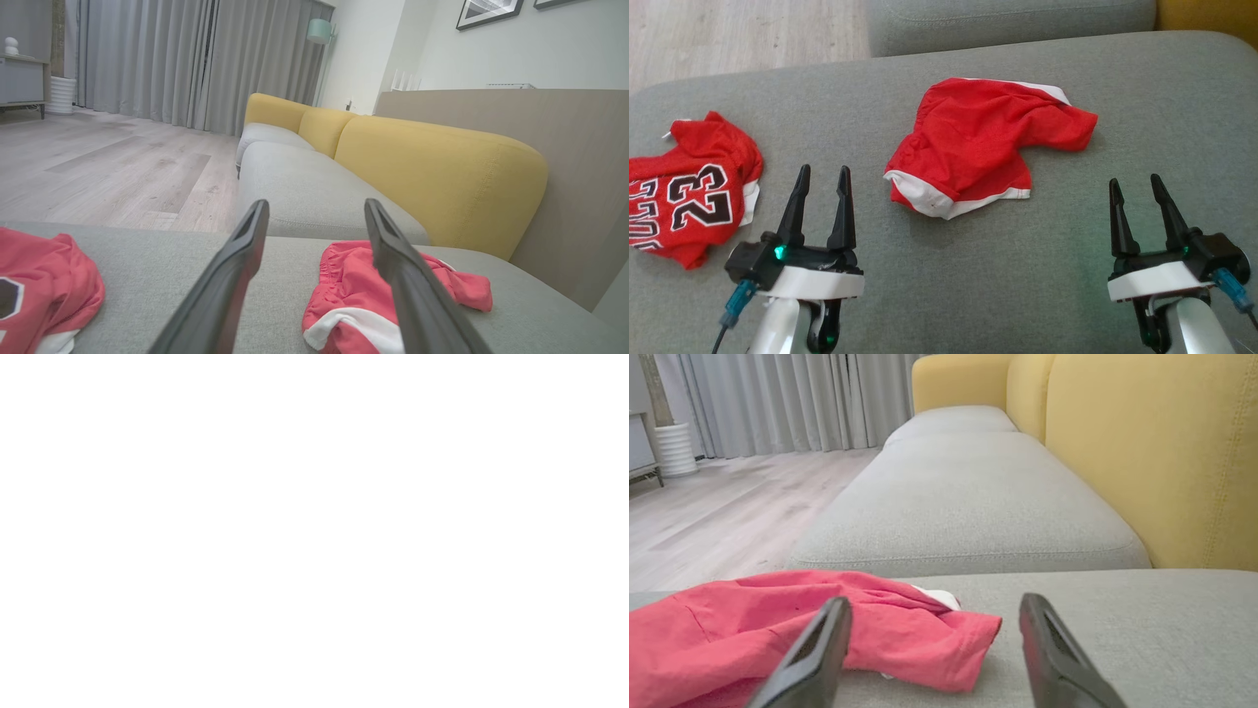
**How far off is pixel (1093, 409) from whoever took this picture? Report lengths in inches.**
roughly 38.6 inches

**Camera-wise, pixel (769, 462) or the yellow backrest at (1233, 405), which is closer?**
the yellow backrest at (1233, 405)

**how much deeper in the frame is pixel (652, 438) than pixel (1142, 487)
Report lengths in inches.**
roughly 77.9 inches

